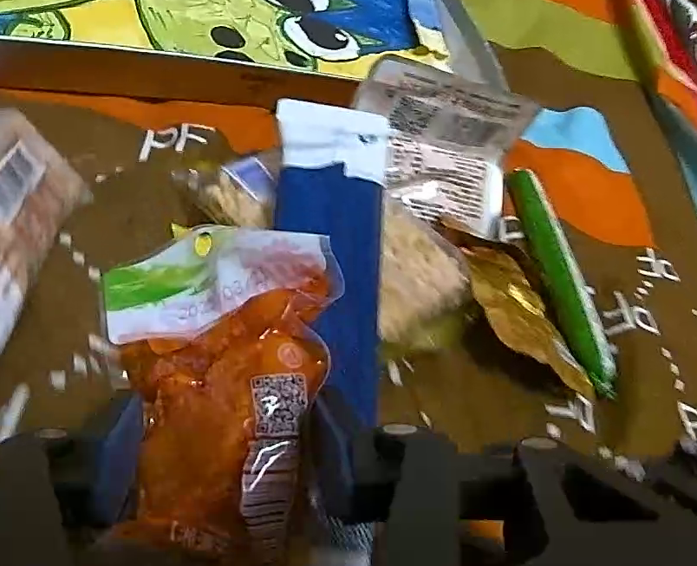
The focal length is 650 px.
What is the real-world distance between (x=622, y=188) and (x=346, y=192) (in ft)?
0.802

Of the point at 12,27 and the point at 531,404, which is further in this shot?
the point at 12,27

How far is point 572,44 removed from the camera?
0.490 metres

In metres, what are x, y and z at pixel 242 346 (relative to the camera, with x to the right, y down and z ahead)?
(-0.024, 0.015, 0.148)

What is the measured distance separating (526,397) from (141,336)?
0.512 ft

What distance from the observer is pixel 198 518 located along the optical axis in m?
0.128

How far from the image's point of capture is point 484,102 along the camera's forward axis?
0.288 meters

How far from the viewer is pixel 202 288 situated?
0.161m

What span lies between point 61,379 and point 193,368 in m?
0.041

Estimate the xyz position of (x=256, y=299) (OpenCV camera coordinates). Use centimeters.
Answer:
(-2.3, 0.4, 15.9)

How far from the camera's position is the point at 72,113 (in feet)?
0.808

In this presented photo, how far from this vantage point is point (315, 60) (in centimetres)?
35.7

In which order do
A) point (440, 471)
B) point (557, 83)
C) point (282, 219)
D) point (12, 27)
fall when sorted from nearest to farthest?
1. point (440, 471)
2. point (282, 219)
3. point (12, 27)
4. point (557, 83)

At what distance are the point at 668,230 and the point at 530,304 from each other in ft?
0.573

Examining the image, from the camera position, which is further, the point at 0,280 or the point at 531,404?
the point at 531,404

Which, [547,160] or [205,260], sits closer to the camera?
[205,260]

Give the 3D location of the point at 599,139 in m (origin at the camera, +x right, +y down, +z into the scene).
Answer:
(0.177, -0.095, 0.414)

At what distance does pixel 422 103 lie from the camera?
28.4 centimetres

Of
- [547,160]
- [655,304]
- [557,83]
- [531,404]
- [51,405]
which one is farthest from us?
[557,83]

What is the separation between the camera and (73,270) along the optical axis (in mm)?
189

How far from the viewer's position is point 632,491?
89 millimetres

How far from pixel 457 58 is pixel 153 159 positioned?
243 millimetres

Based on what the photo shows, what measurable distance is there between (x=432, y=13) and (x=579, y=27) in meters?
0.168
